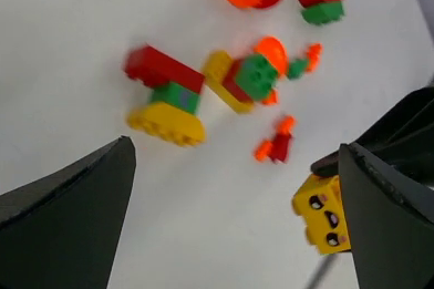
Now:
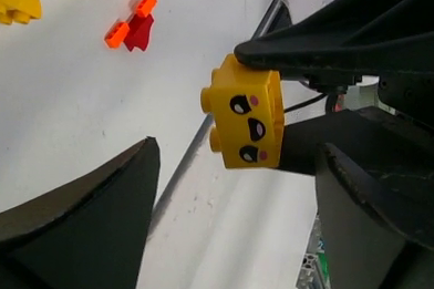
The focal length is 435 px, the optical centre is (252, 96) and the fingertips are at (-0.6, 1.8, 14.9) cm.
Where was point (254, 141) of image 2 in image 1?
[333, 228]
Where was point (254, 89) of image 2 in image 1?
[322, 189]
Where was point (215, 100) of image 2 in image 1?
[300, 204]
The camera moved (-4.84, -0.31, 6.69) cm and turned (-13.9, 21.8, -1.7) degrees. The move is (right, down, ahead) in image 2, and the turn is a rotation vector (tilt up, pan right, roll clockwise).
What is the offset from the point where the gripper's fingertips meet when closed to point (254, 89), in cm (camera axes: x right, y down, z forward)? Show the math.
In image 1: (322, 189)
Lens distortion: small
With the camera's turn undone = (322, 189) rotated by (13.9, -21.8, 1.7) degrees = (153, 81)
Parallax in x = 153 - 254 = -101 px
Pixels from centre = 153 - 252 = -99 px
Depth = (focal length * move right - pixels from centre * move ahead) / parallax = (435 * (-4.84) - (-99) * 6.69) / (-101) = (-2105.4 - (-662.31)) / (-101) = -1443.09 / (-101) = 14.3 cm
Right of the camera = (x - centre x) * depth / focal length = (254 - 252) * 14.3 / 435 = 0.1 cm
Down from the camera = (y - centre y) * depth / focal length = (89 - 96) * 14.3 / 435 = -0.2 cm
Offset = (right, down, depth) - fingertips = (0.1, -0.2, 14.3) - (-0.6, 1.8, 14.9) = (0.7, -2.0, -0.6) cm
Between the fingers? maybe
